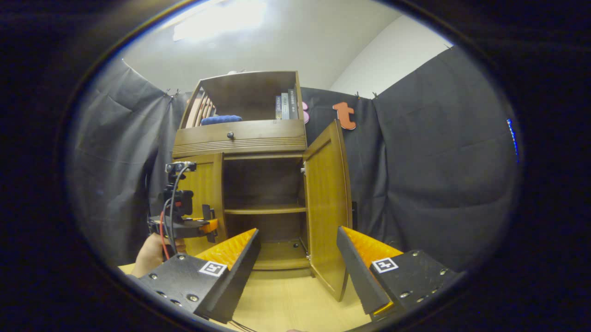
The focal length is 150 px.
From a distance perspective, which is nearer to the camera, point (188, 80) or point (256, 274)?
point (256, 274)

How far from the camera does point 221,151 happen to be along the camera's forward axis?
0.48 meters

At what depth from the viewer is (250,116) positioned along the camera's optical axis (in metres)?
0.94

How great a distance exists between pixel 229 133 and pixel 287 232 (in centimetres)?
69.6

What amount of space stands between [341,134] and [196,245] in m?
0.63

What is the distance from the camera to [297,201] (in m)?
0.83

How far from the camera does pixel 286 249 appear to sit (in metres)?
0.69

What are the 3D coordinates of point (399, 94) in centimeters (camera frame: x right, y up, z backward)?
(84.7, 70.1, -84.8)

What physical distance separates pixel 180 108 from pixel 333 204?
126.8cm

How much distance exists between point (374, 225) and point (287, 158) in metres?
0.86

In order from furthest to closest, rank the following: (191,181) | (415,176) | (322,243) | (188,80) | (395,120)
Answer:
(188,80) > (395,120) > (415,176) > (191,181) > (322,243)

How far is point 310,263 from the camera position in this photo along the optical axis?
1.491 feet

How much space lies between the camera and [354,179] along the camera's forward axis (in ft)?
3.10

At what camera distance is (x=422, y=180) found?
0.67 meters

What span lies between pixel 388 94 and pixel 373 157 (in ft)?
2.32

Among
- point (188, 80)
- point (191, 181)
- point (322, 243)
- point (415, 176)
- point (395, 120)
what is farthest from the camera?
point (188, 80)

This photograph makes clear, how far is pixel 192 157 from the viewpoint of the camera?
1.487 feet

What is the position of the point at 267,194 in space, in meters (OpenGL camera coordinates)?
(-0.172, -0.165, -0.844)

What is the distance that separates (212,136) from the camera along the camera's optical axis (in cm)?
48.4

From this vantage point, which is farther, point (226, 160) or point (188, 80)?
point (188, 80)

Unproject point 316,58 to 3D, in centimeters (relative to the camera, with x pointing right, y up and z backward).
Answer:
(31.0, 199.5, -168.7)

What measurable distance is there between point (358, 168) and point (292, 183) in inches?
18.86

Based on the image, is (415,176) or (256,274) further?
(415,176)
